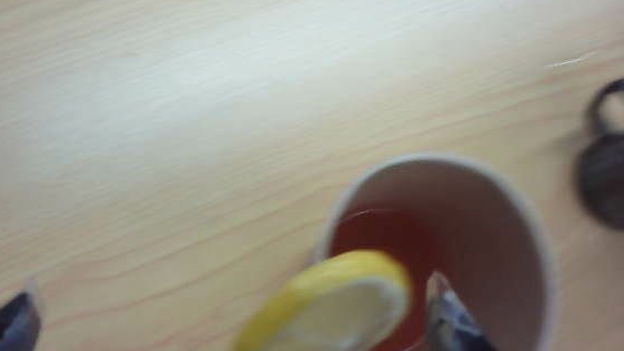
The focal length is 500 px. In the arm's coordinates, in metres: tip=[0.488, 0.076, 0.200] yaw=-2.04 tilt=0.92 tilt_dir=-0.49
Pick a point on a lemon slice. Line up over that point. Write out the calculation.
Lemon slice: at (324, 316)
Spot straight below the gripper: (235, 319)
Offset right in the picture ≈ 0.023 m
Offset up in the picture ≈ 0.001 m
Picture right, in the arm's axes = (cos(yaw), sin(yaw)) = (cos(-2.04), sin(-2.04)) = (-0.452, -0.892)
Picture up, in the arm's axes = (-sin(yaw), cos(yaw)) = (0.892, -0.452)
Move = offset right × picture right + offset up × picture up = 0.023 × (-0.452, -0.892) + 0.001 × (0.892, -0.452) = (-0.010, -0.021) m
Goal = tip + move = (0.488, 0.076) + (-0.010, -0.021) = (0.478, 0.055) m
Distance to move = √((-0.010)² + (-0.021)²) = 0.023 m
Lined up before moving (within 0.02 m)? 0.023 ≥ 0.02, so no
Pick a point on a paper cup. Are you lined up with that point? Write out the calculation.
Paper cup: at (517, 250)
Spot straight below the gripper: (235, 319)
Offset right in the picture ≈ 0.089 m
Offset up in the picture ≈ 0.023 m
Picture right, in the arm's axes = (cos(yaw), sin(yaw)) = (cos(-2.04), sin(-2.04)) = (-0.452, -0.892)
Picture up, in the arm's axes = (-sin(yaw), cos(yaw)) = (0.892, -0.452)
Move = offset right × picture right + offset up × picture up = 0.089 × (-0.452, -0.892) + 0.023 × (0.892, -0.452) = (-0.020, -0.090) m
Goal = tip + move = (0.488, 0.076) + (-0.020, -0.090) = (0.468, -0.014) m
Distance to move = √((-0.020)² + (-0.090)²) = 0.092 m
Lined up (within 0.02 m)? 0.092 ≥ 0.02, so no
